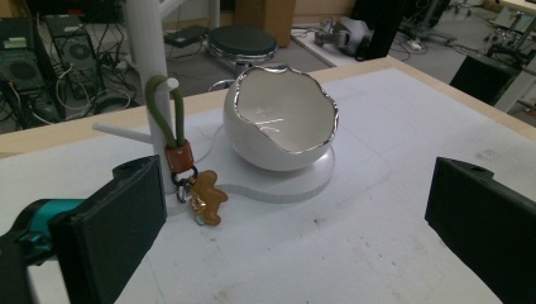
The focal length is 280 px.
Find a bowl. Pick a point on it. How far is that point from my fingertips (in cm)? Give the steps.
Where the fingertips would meet: pixel (291, 170), depth ≈ 11.4 cm
Bowl: pixel (280, 109), depth ≈ 36.5 cm
Forward = object depth − fingertip depth = 36.5 − 11.4 = 25.1 cm
Right of the fingertips ≈ 0.6 cm
Down from the fingertips ≈ -6.4 cm
Straight-line distance = √(forward² + right² + down²) = √(25.1² + 0.6² + (-6.4)²) = 25.9 cm
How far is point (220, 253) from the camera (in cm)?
26.8
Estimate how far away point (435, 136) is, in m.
0.48
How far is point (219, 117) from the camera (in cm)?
43.1
